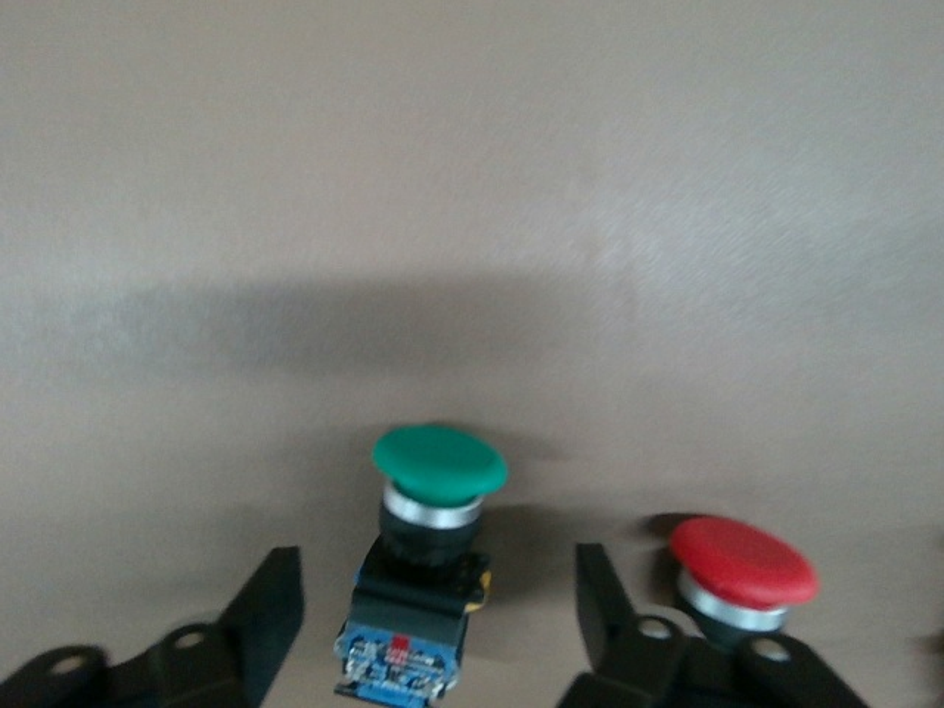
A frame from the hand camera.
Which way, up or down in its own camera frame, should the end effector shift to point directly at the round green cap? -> up
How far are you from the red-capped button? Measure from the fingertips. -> 8.5 cm
